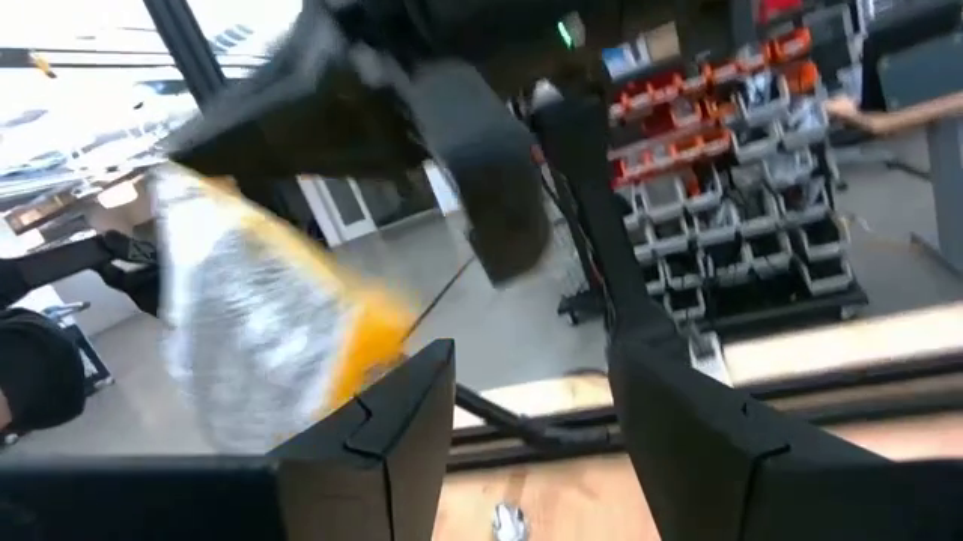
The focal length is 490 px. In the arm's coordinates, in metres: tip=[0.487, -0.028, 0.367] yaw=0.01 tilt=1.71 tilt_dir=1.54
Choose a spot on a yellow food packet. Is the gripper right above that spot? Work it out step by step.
Yellow food packet: pixel (286, 335)
Going straight down, the gripper lands at: (530, 356)
Gap right in the picture ≈ -0.067 m
Gap up in the picture ≈ 0.031 m
Picture right, in the arm's axes = (cos(yaw), sin(yaw)) = (cos(0.01), sin(0.01)) = (1.000, 0.010)
Picture up, in the arm's axes = (-sin(yaw), cos(yaw)) = (-0.010, 1.000)
Move = gap right · picture right + gap up · picture up = -0.067 · (1.000, 0.010) + 0.031 · (-0.010, 1.000) = (-0.067, 0.030) m
Target = tip + move = (0.487, -0.028) + (-0.067, 0.030) = (0.420, 0.002) m
Length of the move = √((-0.067)² + 0.030²) = 0.073 m
Lined up (within 0.02 m)? 0.073 ≥ 0.02, so no
